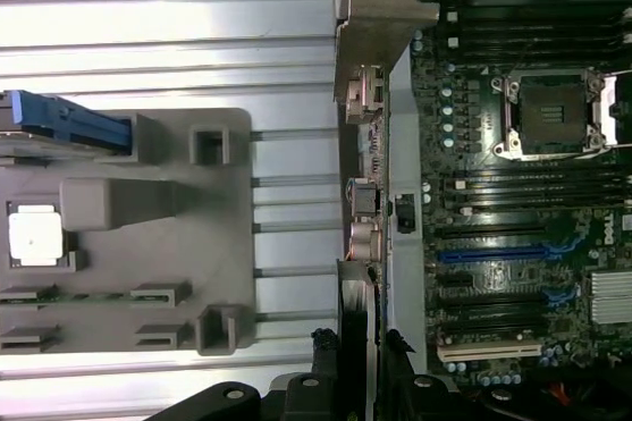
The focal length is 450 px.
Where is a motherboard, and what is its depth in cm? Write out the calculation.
Location: (562, 146)
Opposite edges: (556, 6), (556, 367)
Span in the image = 367 - 6 = 361 px
Real span ≈ 30.5 cm
Distance = focal length · real span / span in the image = 450 · 30.5 / 361 = 38.0 cm
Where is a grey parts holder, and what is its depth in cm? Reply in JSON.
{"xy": [184, 291], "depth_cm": 38.5}
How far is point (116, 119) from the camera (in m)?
0.322
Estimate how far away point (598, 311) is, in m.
0.381
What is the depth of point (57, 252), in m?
0.362
